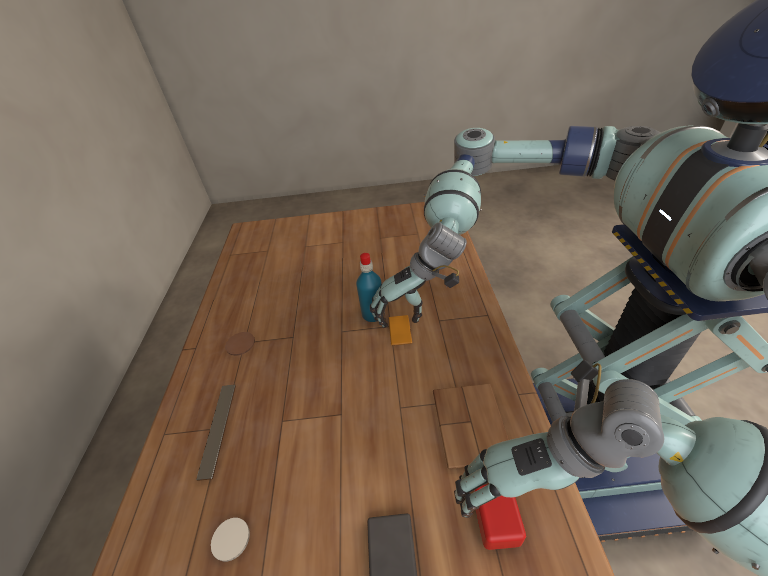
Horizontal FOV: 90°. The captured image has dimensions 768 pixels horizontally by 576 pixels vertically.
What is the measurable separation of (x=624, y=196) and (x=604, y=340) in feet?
1.547

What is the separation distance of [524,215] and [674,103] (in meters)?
1.507

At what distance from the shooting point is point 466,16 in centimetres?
238.2

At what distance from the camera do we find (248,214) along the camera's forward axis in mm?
2928

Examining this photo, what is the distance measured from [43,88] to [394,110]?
6.313 feet

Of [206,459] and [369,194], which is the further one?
[369,194]

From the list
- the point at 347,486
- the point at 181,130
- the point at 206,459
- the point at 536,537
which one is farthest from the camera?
the point at 181,130

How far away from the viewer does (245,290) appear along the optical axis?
3.545 ft

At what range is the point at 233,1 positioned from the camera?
2.246 m

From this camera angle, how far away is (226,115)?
2661 mm

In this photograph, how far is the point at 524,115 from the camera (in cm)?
281.6

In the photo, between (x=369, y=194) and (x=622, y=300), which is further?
(x=369, y=194)

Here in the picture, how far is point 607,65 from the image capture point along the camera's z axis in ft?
8.633

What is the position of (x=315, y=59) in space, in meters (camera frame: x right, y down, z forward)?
(-0.444, -1.482, 2.475)

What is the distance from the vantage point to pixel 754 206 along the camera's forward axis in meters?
0.536

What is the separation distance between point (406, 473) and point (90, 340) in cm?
167.8

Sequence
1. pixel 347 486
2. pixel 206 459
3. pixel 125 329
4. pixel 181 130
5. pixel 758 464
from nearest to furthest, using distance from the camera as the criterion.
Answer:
pixel 758 464 → pixel 347 486 → pixel 206 459 → pixel 125 329 → pixel 181 130

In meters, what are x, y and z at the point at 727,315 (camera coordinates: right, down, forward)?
(0.595, 0.048, 0.661)

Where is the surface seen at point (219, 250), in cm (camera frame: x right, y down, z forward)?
(-112.1, -25.6, 260.2)

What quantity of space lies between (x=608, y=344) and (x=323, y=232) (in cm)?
90.6

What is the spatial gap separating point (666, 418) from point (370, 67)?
106.24 inches

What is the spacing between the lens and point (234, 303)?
1.044 metres

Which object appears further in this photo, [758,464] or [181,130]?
[181,130]
